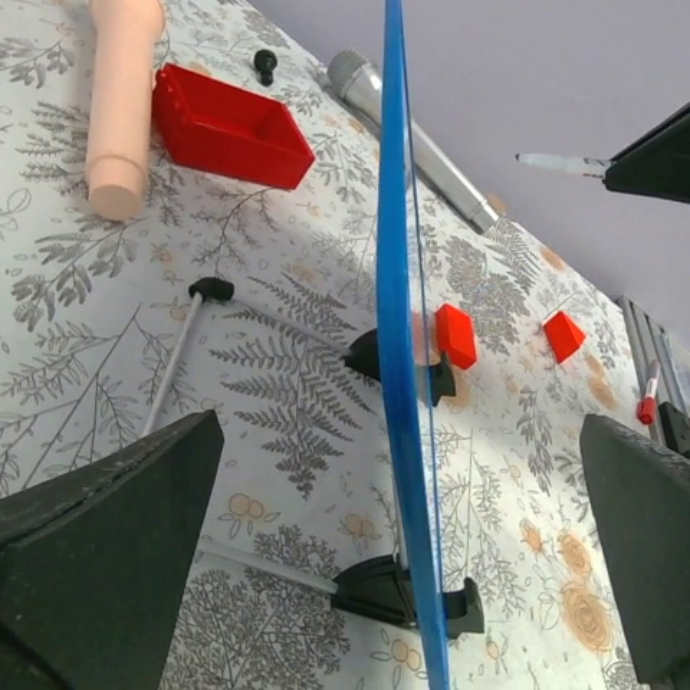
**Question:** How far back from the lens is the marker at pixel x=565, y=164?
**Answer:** ~35.2 cm.

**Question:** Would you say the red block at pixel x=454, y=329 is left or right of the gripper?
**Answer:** Right.

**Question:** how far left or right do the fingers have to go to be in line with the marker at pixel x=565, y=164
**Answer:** Right: 9.3 cm.

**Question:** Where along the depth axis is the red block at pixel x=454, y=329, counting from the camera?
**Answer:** ~46.0 cm.

